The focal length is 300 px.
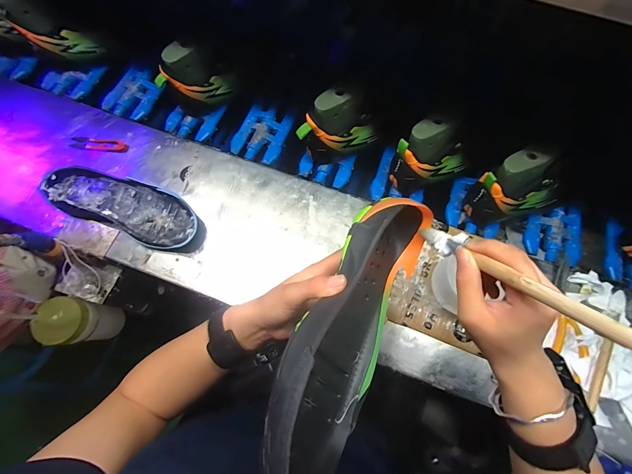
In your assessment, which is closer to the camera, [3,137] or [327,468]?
[327,468]

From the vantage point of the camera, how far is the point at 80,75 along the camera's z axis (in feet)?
2.044

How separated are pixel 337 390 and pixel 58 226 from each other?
0.507m

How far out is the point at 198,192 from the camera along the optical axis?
1.662 ft

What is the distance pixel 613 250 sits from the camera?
1.744 ft

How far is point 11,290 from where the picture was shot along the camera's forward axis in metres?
0.583

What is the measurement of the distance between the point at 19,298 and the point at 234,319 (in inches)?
23.21

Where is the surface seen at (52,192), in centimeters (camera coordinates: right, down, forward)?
(-38.4, -6.5, 43.9)

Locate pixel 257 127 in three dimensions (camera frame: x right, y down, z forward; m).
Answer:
(-0.115, -0.213, 0.587)

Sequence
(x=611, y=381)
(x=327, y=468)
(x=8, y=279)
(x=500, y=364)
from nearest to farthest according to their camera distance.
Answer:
1. (x=327, y=468)
2. (x=500, y=364)
3. (x=611, y=381)
4. (x=8, y=279)

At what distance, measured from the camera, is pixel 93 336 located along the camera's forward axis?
52.5cm

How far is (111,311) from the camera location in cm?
55.0

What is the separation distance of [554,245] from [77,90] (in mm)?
966

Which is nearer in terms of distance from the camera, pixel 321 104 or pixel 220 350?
pixel 220 350

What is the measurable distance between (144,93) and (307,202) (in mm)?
426

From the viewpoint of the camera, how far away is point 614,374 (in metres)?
0.415

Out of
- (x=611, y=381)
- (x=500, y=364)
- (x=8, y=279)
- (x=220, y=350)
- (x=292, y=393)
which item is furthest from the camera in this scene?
(x=8, y=279)

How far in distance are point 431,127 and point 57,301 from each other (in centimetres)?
64.2

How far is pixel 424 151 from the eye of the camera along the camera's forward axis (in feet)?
1.508

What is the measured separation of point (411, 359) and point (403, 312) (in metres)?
0.066

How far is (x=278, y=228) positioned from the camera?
0.490m

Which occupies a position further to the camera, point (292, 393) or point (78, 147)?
point (78, 147)

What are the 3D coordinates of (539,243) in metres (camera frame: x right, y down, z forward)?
(0.396, 0.012, 0.535)
